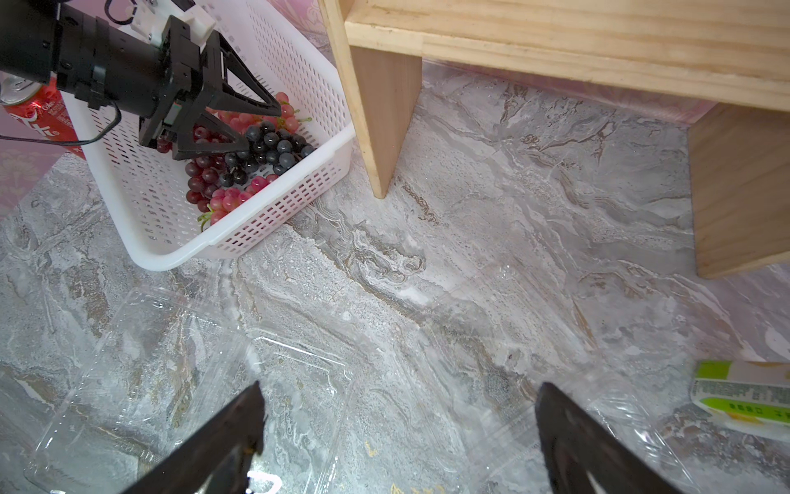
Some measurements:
What's the remaining forward stroke to the white perforated basket seen at [141, 180] (cm)? Still 25.5 centimetres.
In the tool frame, what's the up-or-down component of the offset to the white perforated basket seen at [141, 180] from the tool axis (cm)? 0.3 centimetres up in the wrist view.
How far should the hand move laterally to line up with the white perforated basket seen at [141, 180] (cm)? Roughly 30.0 centimetres left for the white perforated basket seen at [141, 180].
